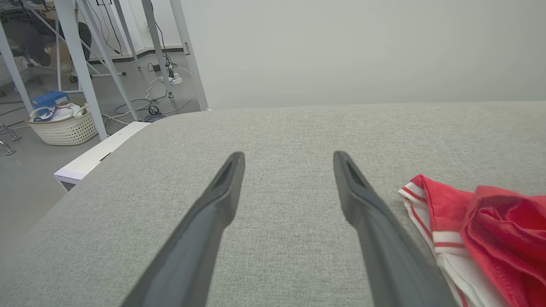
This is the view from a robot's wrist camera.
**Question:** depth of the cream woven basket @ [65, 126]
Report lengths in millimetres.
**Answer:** 1104 millimetres

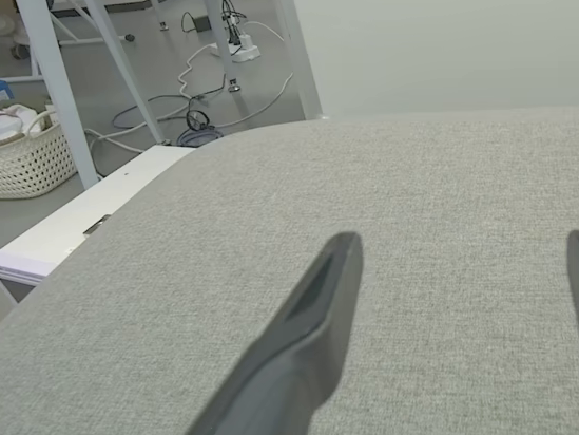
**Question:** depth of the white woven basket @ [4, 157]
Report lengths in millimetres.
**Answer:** 1374 millimetres

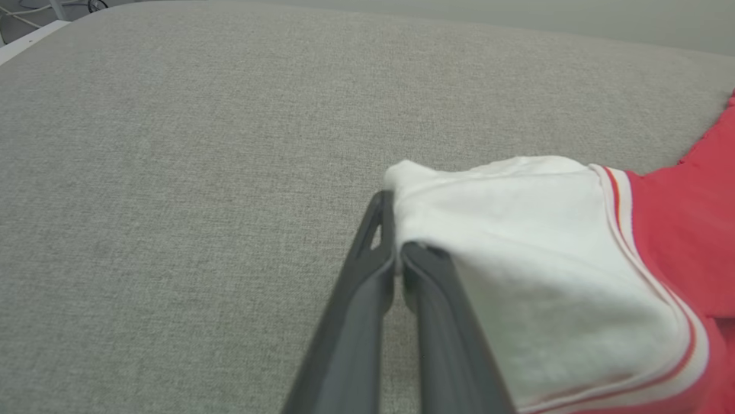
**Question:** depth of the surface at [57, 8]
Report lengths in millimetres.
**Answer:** 1062 millimetres

